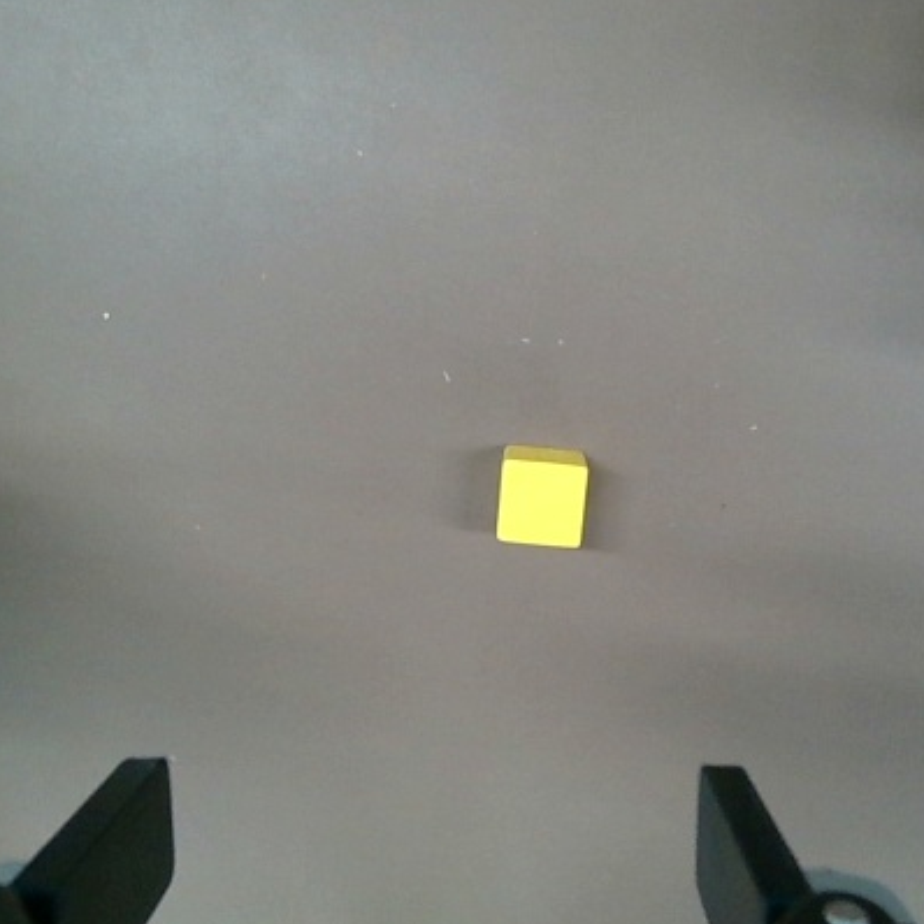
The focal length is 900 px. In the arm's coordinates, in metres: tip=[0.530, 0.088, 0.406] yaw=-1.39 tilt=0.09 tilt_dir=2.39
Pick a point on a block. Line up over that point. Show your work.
Block: at (546, 481)
Going straight down, the gripper lands at: (523, 454)
Gap right in the image ≈ 0.014 m
Gap up in the image ≈ -0.014 m
Image right, in the arm's axes = (cos(yaw), sin(yaw)) = (cos(-1.39), sin(-1.39)) = (0.180, -0.984)
Image up, in the arm's axes = (-sin(yaw), cos(yaw)) = (0.984, 0.180)
Move = gap right * image right + gap up * image up = 0.014 * (0.180, -0.984) + (-0.014) * (0.984, 0.180) = (-0.011, -0.016) m
New position = tip + move = (0.530, 0.088) + (-0.011, -0.016) = (0.519, 0.072) m
Length of the move = sqrt((-0.011)^2 + (-0.016)^2) = 0.019 m
Lined up before moving (within 0.02 m)? 0.019 < 0.02, so yes
